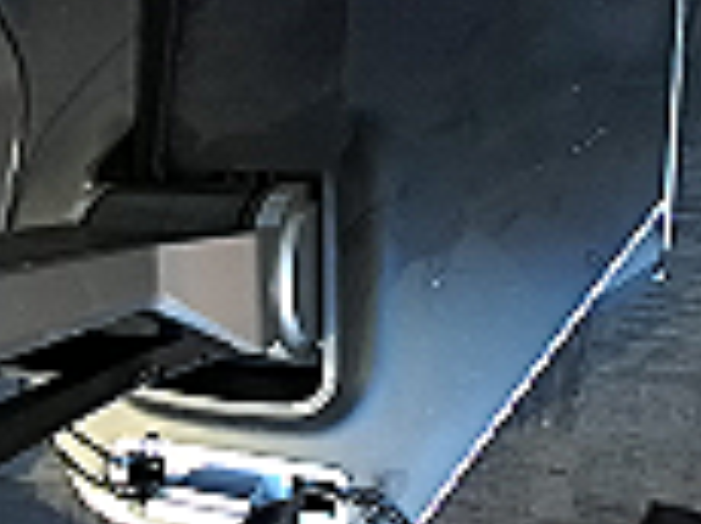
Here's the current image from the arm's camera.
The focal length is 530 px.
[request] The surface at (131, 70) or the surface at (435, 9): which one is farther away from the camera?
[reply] the surface at (131, 70)
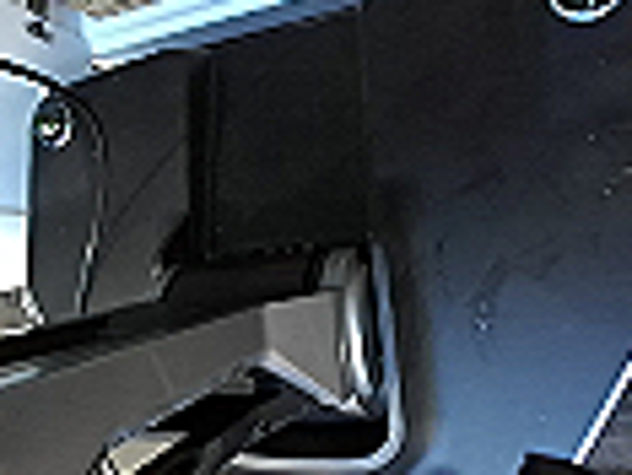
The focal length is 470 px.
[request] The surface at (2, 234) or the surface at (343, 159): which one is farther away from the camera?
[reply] the surface at (2, 234)
